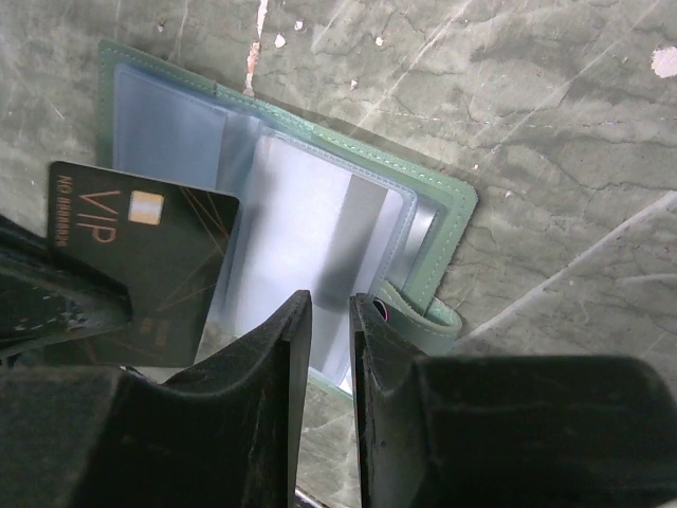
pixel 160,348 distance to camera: 163 millimetres
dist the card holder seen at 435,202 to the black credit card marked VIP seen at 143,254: 98 millimetres
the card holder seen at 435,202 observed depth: 135 millimetres
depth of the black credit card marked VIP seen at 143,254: 137 millimetres
